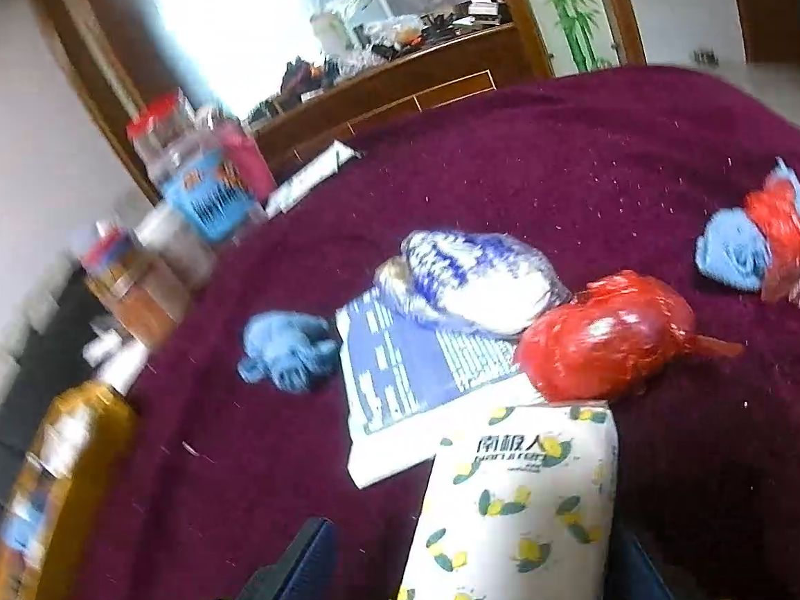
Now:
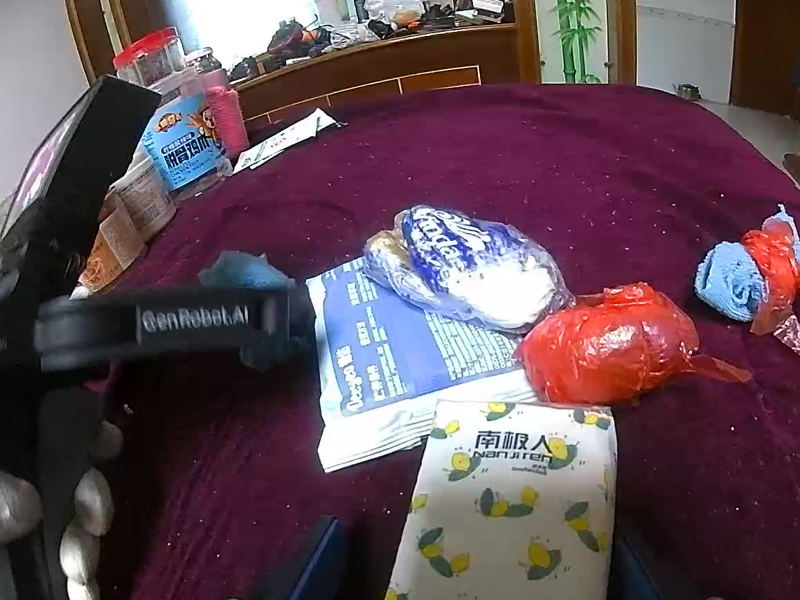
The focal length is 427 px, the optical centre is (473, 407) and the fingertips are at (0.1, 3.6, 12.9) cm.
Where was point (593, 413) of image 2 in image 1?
[589, 409]
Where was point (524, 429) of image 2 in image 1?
[521, 431]
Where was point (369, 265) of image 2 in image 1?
[381, 293]
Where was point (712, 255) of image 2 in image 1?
[710, 226]
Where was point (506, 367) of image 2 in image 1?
[510, 373]
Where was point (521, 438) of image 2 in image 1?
[517, 440]
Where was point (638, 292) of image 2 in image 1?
[620, 281]
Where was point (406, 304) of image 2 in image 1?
[418, 325]
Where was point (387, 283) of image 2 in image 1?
[397, 308]
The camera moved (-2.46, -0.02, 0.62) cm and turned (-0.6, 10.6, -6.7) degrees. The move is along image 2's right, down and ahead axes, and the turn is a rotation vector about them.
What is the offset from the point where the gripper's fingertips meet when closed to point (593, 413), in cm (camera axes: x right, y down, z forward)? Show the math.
Same point in image 1: (589, 409)
Lens distortion: small
With the camera's turn undone = (589, 409) rotated by (0.6, -10.6, 6.7) degrees = (507, 413)
Disparity in x = 507 - 593 = -86 px
Pixels from centre = 507 - 473 = 34 px
Depth = (focal length * move right - pixels from centre * move ahead) / disparity = (427 * (-2.46) - 34 * 0.62) / (-86) = (-1050.42 - 21.08) / (-86) = -1071.5 / (-86) = 12.5 cm
Right of the camera = (x - centre x) * depth / focal length = (593 - 473) * 12.5 / 427 = 3.5 cm
Down from the camera = (y - centre y) * depth / focal length = (413 - 407) * 12.5 / 427 = 0.2 cm
Offset = (right, down, depth) - fingertips = (3.5, 0.2, 12.5) - (0.1, 3.6, 12.9) = (3.4, -3.4, -0.4) cm
Between the fingers? no
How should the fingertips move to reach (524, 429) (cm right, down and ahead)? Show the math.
Same point in image 1: (521, 431)
Lens distortion: small
With the camera's turn undone = (521, 431) rotated by (0.6, -10.6, 6.7) degrees = (439, 427)
Disparity in x = 439 - 524 = -85 px
Pixels from centre = 439 - 473 = -34 px
Depth = (focal length * move right - pixels from centre * move ahead) / disparity = (427 * (-2.46) - (-34) * 0.62) / (-85) = (-1050.42 - (-21.08)) / (-85) = -1029.34 / (-85) = 12.1 cm
Right of the camera = (x - centre x) * depth / focal length = (524 - 473) * 12.1 / 427 = 1.4 cm
Down from the camera = (y - centre y) * depth / focal length = (429 - 407) * 12.1 / 427 = 0.6 cm
Offset = (right, down, depth) - fingertips = (1.4, 0.6, 12.1) - (0.1, 3.6, 12.9) = (1.3, -3.0, -0.8) cm
Between the fingers? no
